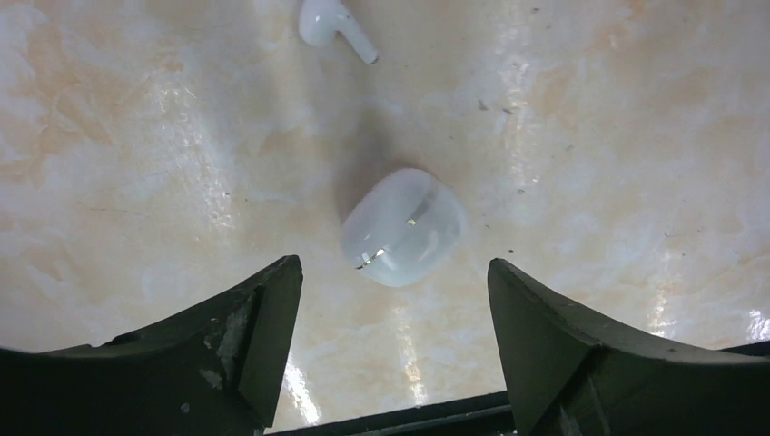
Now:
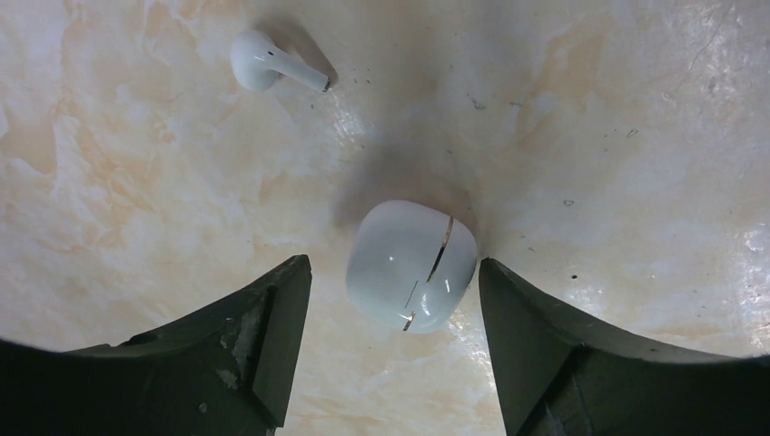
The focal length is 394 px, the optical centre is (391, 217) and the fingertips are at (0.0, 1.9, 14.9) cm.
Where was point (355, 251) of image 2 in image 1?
[357, 220]
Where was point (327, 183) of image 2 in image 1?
[338, 146]
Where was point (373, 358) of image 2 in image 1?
[321, 326]
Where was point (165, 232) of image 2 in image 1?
[116, 170]
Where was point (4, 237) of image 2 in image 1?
out of view
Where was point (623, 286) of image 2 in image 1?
[539, 260]
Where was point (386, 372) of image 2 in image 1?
[329, 342]
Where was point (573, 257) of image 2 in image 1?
[513, 235]
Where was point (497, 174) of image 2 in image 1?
[479, 162]
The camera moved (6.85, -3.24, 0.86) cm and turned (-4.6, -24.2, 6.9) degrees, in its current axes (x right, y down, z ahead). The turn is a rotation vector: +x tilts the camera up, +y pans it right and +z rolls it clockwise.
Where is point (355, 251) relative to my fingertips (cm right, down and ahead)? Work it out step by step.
In image 1: (357, 220)
Lens distortion: small
With the camera's turn undone = (357, 220) rotated by (4.6, 24.2, -6.9) degrees = (527, 181)
Shift in x = 527 - 355 = 172 px
Pixels from centre = 527 - 391 = 136 px
Depth = (focal length × move right - pixels from centre × move ahead) / shift = (394 × 6.85 - 136 × 0.86) / 172 = (2698.9 - 116.96) / 172 = 2581.94 / 172 = 15.0 cm
Right of the camera = (x - centre x) × depth / focal length = (355 - 391) × 15.0 / 394 = -1.4 cm
Down from the camera = (y - centre y) × depth / focal length = (251 - 217) × 15.0 / 394 = 1.3 cm
From the fingertips = (right, down, depth) - fingertips = (-1.4, 1.3, 15.0) - (0.0, 1.9, 14.9) = (-1.4, -0.6, 0.1) cm
Would closing now pinch that exact spot? maybe
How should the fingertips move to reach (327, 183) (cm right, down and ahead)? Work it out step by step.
In image 1: (338, 146)
Lens distortion: small
With the camera's turn undone = (338, 146) rotated by (4.6, 24.2, -6.9) degrees = (497, 107)
Shift in x = 497 - 327 = 170 px
Pixels from centre = 497 - 391 = 106 px
Depth = (focal length × move right - pixels from centre × move ahead) / shift = (394 × 6.85 - 106 × 0.86) / 170 = (2698.9 - 91.16) / 170 = 2607.74 / 170 = 15.3 cm
Right of the camera = (x - centre x) × depth / focal length = (327 - 391) × 15.3 / 394 = -2.5 cm
Down from the camera = (y - centre y) × depth / focal length = (183 - 217) × 15.3 / 394 = -1.3 cm
From the fingertips = (right, down, depth) - fingertips = (-2.5, -1.3, 15.3) - (0.0, 1.9, 14.9) = (-2.5, -3.2, 0.4) cm
Would closing now pinch that exact spot? no
